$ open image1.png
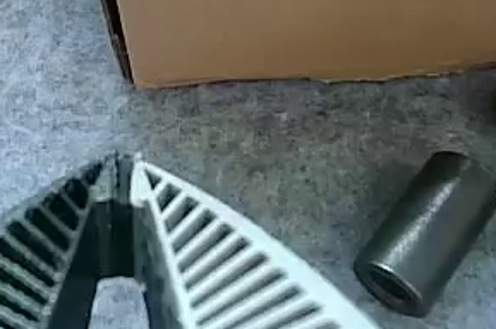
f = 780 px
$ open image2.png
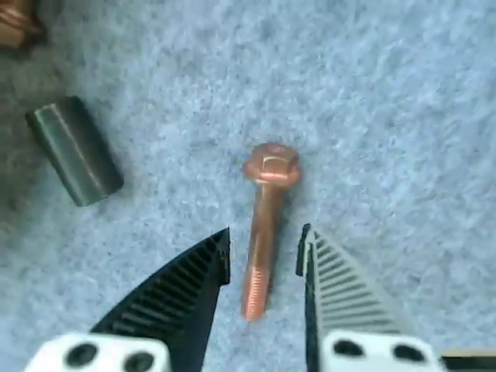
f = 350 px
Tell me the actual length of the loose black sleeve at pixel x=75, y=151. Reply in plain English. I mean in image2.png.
The span of the loose black sleeve at pixel x=75, y=151 along its longest direction is 34 millimetres.
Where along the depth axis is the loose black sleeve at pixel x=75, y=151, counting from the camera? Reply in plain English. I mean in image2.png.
From where the picture was taken, the loose black sleeve at pixel x=75, y=151 is about 112 millimetres away.
